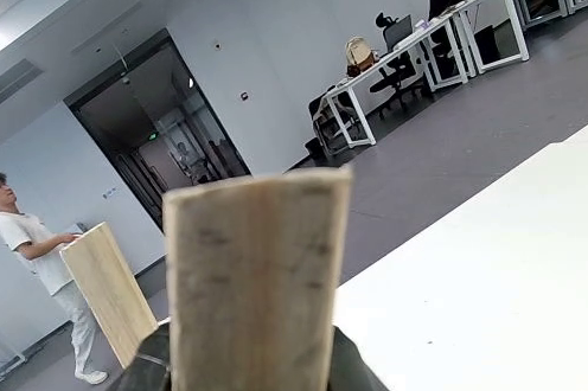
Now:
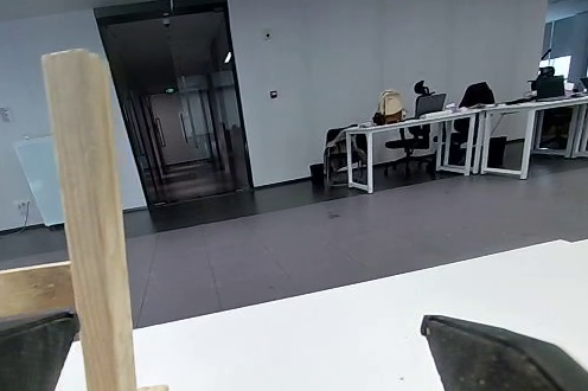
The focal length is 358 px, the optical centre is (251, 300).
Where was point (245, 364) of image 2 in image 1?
hidden
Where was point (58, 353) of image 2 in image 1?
on the gripper
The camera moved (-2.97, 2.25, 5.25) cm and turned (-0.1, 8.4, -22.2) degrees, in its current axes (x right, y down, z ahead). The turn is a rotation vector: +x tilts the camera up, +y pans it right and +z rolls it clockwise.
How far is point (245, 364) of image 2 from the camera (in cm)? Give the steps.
In image 1: hidden, so can't triangulate
Estimated depth ≈ 32.5 cm
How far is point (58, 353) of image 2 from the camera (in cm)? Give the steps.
In image 1: it moves with the camera, so can't triangulate
Estimated depth ≈ 9.0 cm
